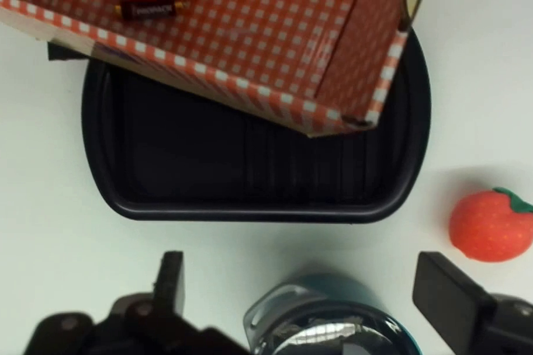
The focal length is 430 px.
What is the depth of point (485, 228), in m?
0.296
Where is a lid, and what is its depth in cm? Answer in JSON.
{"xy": [318, 338], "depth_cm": 26.9}
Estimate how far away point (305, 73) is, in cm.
28.6
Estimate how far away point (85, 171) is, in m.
0.371
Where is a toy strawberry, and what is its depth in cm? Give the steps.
Pixel: (494, 225)
Opposite edges: (471, 258), (513, 193)
Size in the image = √((513 - 471)² + (258 - 193)²) = 77 px
Actual size ≈ 5.3 cm
Depth = focal length × actual size / size in the image = 430 × 5.3 / 77 = 29.6 cm
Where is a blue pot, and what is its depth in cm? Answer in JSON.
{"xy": [336, 285], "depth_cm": 31.7}
